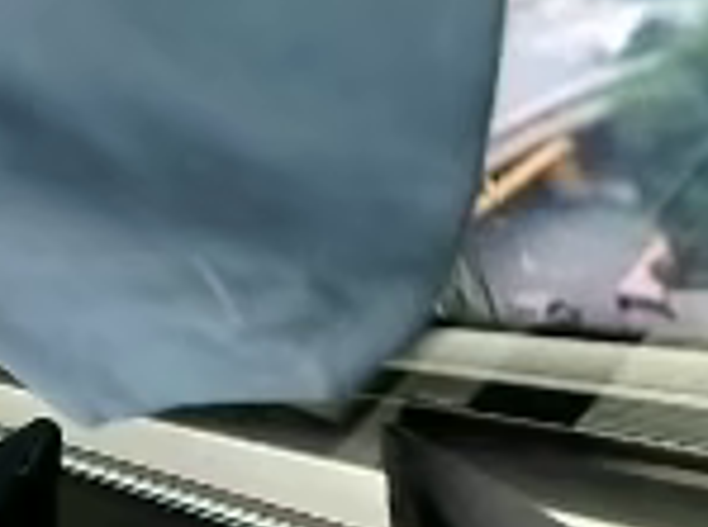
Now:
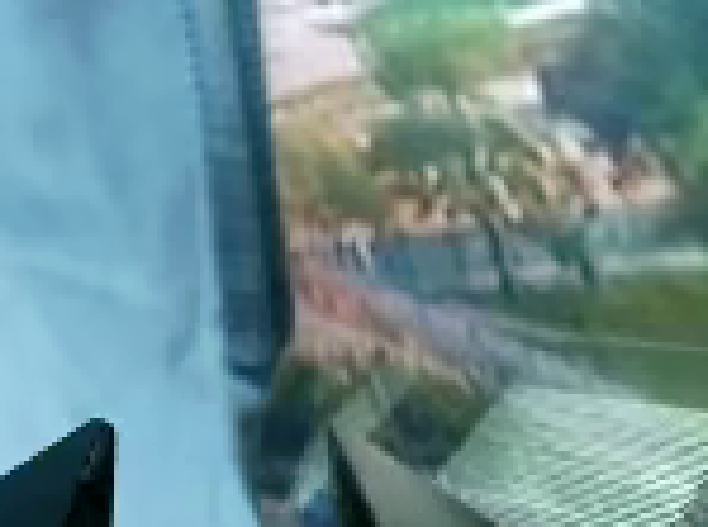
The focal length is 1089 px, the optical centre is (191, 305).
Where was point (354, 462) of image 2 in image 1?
on the gripper
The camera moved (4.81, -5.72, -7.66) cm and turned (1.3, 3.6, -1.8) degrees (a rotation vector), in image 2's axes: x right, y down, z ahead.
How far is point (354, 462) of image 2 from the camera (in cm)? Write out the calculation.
Same point in image 1: it moves with the camera, so can't triangulate
Estimated depth ≈ 14.7 cm
